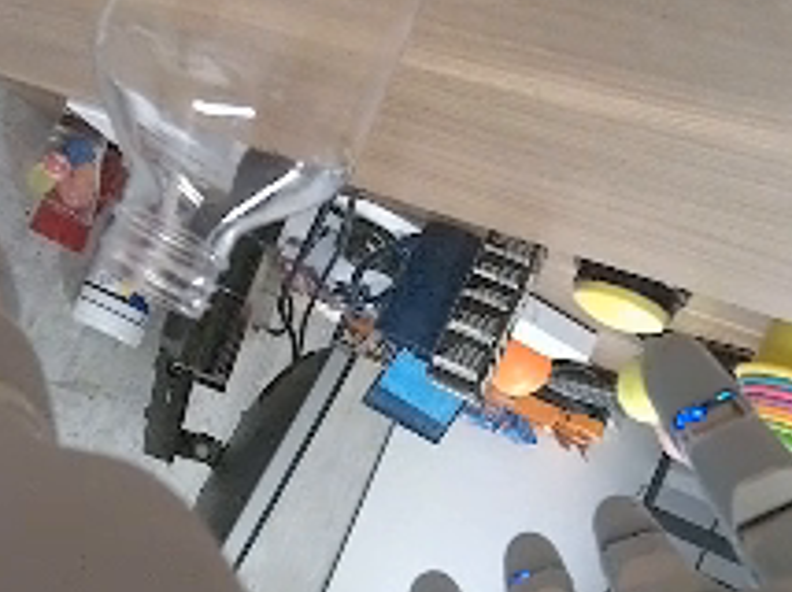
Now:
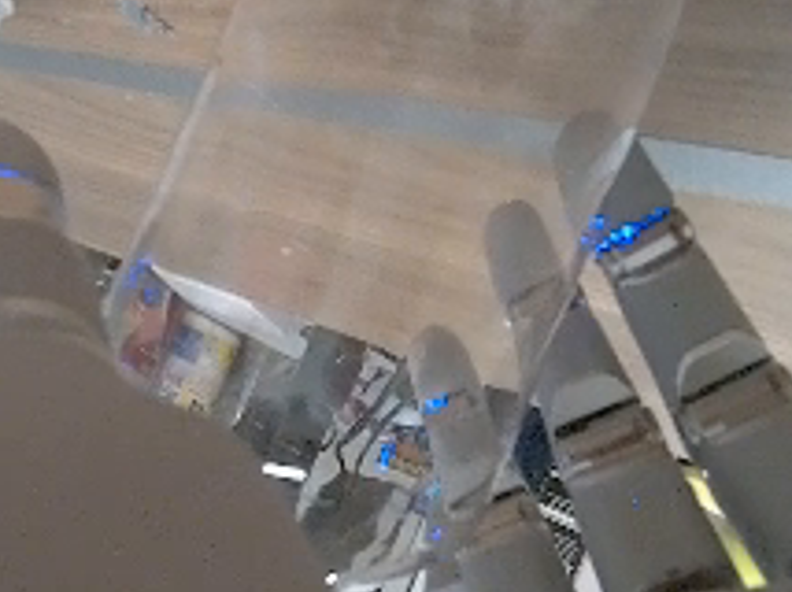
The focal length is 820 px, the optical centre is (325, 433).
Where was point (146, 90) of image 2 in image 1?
out of view
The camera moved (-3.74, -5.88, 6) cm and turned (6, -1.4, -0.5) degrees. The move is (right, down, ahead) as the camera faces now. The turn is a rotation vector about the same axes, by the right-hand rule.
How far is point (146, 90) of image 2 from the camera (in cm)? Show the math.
In image 1: out of view, so can't triangulate
Depth by eye ≈ 29.7 cm
